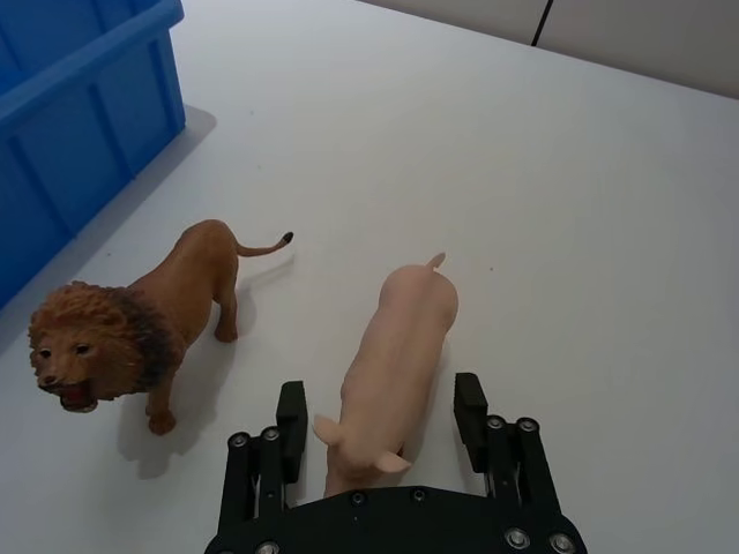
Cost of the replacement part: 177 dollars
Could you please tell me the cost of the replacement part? 177 dollars
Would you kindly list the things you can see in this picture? Toy lion, toy pig, blue container, black gripper
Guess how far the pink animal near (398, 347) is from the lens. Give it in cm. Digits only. 15.2
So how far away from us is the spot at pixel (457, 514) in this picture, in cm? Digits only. 10.5
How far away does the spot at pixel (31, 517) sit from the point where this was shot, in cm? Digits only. 14.3
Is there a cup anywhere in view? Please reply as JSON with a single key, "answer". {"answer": "no"}
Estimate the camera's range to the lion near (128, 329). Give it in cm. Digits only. 12.3
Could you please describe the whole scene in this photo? Two toy animals, a brown lion with an open mouth and a pink pig, stand on a white surface. A black gripper is positioned with its fingers on either side of the pig. Part of a blue plastic container is visible in the upper left corner.
